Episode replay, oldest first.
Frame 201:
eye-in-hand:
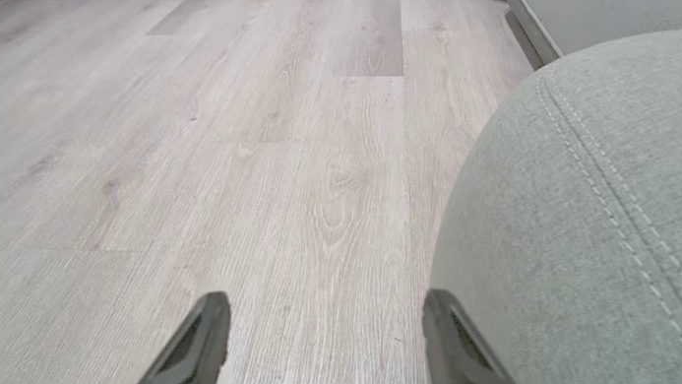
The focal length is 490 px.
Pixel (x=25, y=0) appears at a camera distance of 1782mm.
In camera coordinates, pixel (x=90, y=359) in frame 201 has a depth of 524mm.
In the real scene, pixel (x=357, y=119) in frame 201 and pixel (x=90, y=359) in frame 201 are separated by 618mm, point to point.
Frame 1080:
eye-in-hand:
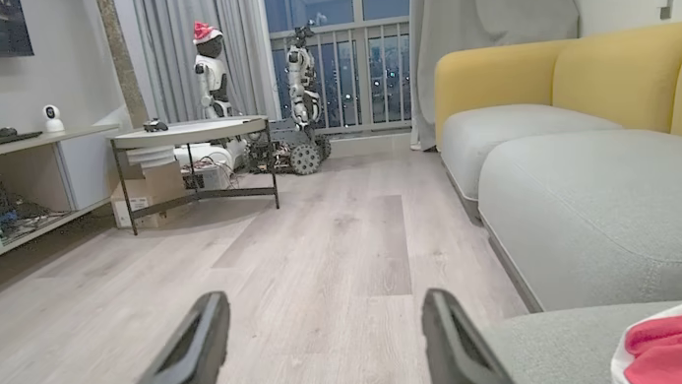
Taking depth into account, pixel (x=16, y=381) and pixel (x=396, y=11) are 3446mm apart.
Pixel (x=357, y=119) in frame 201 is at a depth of 952mm.
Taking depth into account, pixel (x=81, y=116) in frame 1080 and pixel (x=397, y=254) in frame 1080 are 2020mm apart.
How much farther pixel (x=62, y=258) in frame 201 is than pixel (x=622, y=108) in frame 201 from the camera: 434mm.
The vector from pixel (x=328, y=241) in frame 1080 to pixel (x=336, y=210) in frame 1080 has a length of 440mm.
